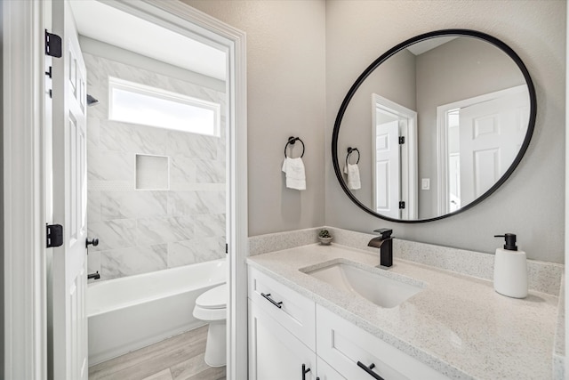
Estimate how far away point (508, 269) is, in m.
0.803
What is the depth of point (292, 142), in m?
1.505
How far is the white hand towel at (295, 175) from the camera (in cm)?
146.9
